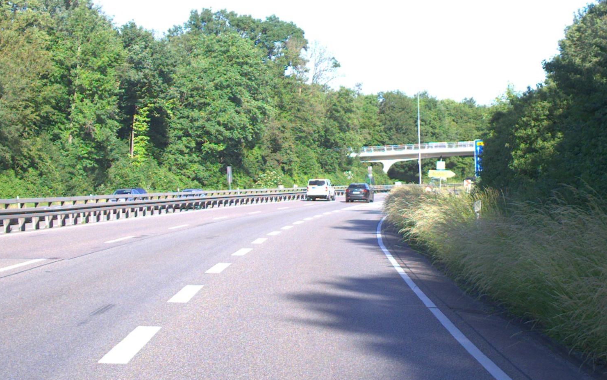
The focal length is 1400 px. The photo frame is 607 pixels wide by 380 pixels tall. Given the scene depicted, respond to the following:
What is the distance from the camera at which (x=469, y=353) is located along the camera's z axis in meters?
13.1

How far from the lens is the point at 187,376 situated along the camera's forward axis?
446 inches

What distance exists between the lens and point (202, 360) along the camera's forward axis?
12.4m

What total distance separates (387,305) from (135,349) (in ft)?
18.9

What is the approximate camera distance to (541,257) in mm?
12597

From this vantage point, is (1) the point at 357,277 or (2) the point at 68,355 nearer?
(2) the point at 68,355

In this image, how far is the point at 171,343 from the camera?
13450 millimetres

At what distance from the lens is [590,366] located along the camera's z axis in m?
11.9

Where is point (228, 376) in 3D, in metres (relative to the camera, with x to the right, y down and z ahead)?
(-0.60, 1.49, 11.29)

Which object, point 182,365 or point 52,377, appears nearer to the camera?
point 52,377

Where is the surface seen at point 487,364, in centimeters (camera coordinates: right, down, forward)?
(161, 151, 1231)

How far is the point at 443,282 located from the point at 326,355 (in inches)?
379

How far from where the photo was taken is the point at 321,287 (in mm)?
20948

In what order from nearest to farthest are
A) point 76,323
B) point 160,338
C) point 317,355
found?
1. point 317,355
2. point 160,338
3. point 76,323

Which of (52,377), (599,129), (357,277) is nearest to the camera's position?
(52,377)

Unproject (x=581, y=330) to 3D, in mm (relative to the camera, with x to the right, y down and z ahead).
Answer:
(2466, 1232, 12486)

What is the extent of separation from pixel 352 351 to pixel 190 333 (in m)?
2.16

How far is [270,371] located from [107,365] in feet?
4.59

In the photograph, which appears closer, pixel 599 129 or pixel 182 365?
pixel 182 365

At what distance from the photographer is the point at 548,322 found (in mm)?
14621

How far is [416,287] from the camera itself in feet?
69.4

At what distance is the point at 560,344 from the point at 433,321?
3054 mm

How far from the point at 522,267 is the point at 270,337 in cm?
266
